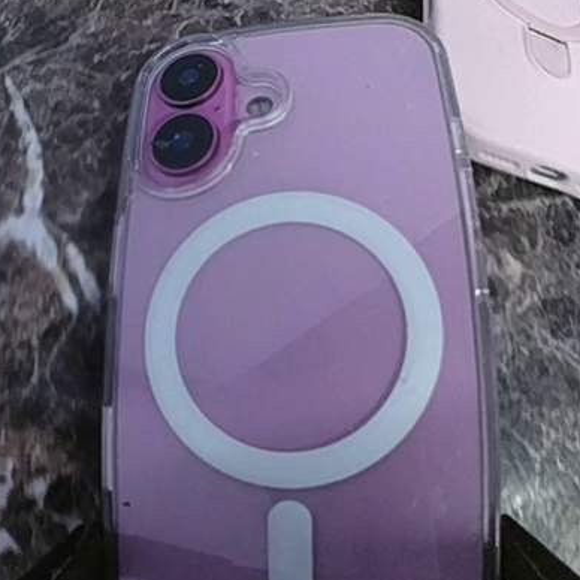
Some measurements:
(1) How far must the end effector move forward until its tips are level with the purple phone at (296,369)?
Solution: 1.3cm forward.
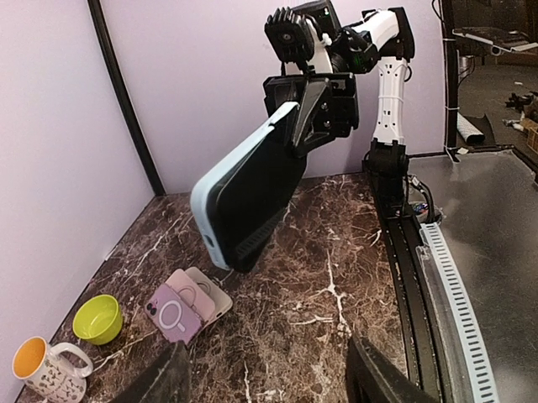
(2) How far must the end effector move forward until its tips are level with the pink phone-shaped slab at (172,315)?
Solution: 28.9cm forward.
